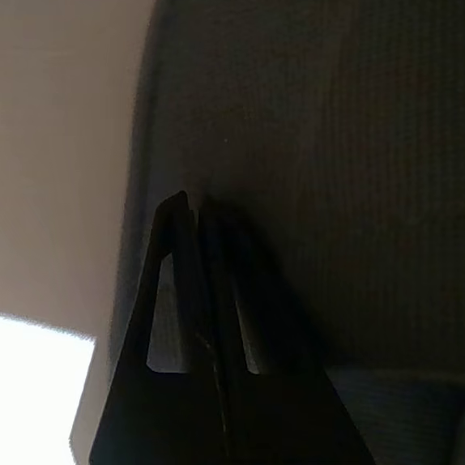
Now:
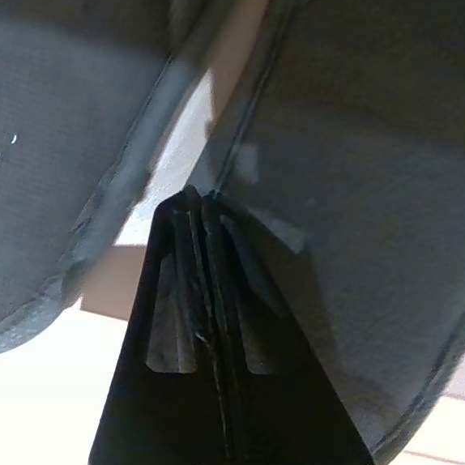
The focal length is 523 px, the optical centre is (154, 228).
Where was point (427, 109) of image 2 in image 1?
out of view
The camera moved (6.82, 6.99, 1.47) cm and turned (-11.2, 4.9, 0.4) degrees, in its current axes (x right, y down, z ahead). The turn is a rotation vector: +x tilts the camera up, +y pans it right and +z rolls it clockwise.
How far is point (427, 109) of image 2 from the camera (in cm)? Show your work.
Same point in image 1: out of view, so can't triangulate
Estimated depth ≈ 13.7 cm
